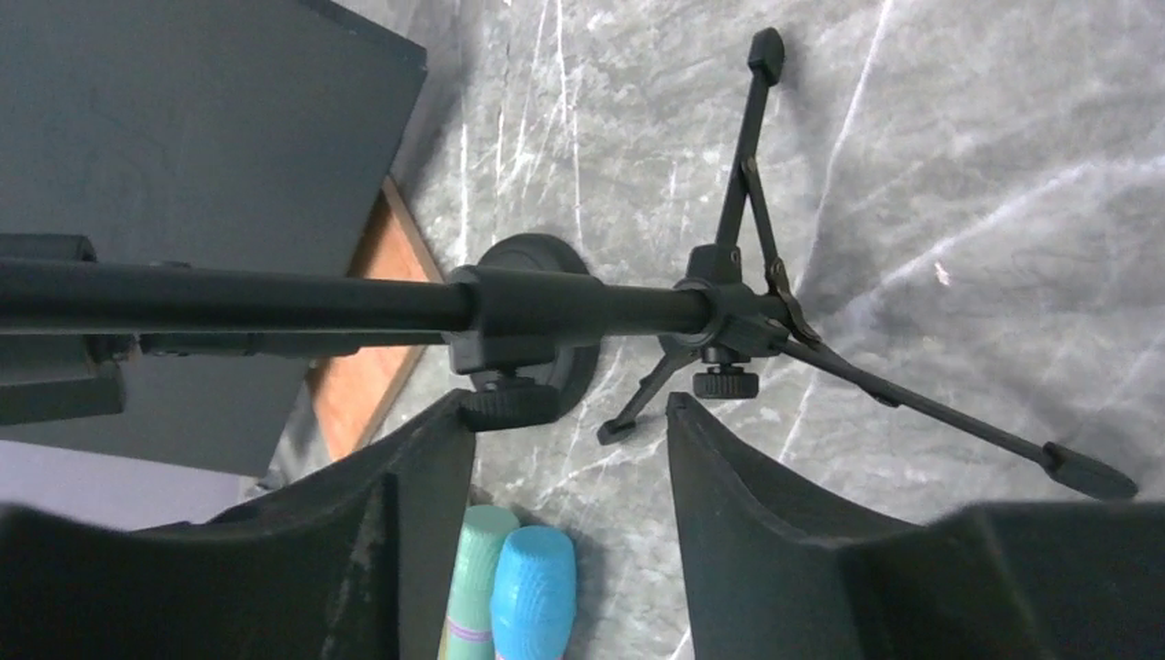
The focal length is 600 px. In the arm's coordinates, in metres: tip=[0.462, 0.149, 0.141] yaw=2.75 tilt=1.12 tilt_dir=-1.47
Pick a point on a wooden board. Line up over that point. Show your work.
Wooden board: at (357, 381)
Going straight down, the gripper lands at: (570, 402)
Error right in the image ≈ -0.371 m
Error up in the image ≈ -0.008 m (measured in the arm's xy plane; from this camera angle, the point appears above the landing spot)
Image right, in the arm's axes = (cos(yaw), sin(yaw)) = (cos(2.75), sin(2.75)) = (-0.924, 0.382)
Image up, in the arm's axes = (-sin(yaw), cos(yaw)) = (-0.382, -0.924)
Move = error right * image right + error up * image up = -0.371 * (-0.924, 0.382) + (-0.008) * (-0.382, -0.924) = (0.346, -0.134) m
Target = tip + move = (0.462, 0.149) + (0.346, -0.134) = (0.808, 0.015) m
Distance to move = sqrt(0.346^2 + (-0.134)^2) = 0.371 m
Already lined up (within 0.02 m)? 0.371 >= 0.02, so no
